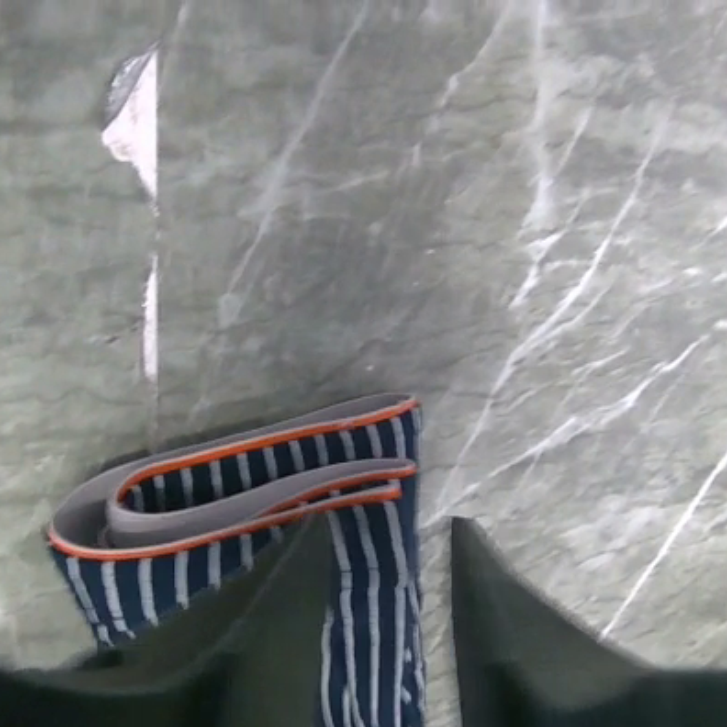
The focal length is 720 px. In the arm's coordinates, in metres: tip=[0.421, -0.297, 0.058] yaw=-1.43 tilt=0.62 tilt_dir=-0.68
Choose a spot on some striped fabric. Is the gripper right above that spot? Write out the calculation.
Striped fabric: pixel (160, 527)
Going straight down, the gripper lands at: (359, 494)
Error right in the image ≈ -0.042 m
Error up in the image ≈ 0.002 m
Image right, in the arm's axes = (cos(yaw), sin(yaw)) = (cos(-1.43), sin(-1.43)) = (0.140, -0.990)
Image up, in the arm's axes = (-sin(yaw), cos(yaw)) = (0.990, 0.140)
Move = error right × image right + error up × image up = -0.042 × (0.140, -0.990) + 0.002 × (0.990, 0.140) = (-0.004, 0.042) m
Target = tip + move = (0.421, -0.297) + (-0.004, 0.042) = (0.417, -0.255) m
Distance to move = √((-0.004)² + 0.042²) = 0.042 m
Lined up (within 0.02 m)? 0.042 ≥ 0.02, so no
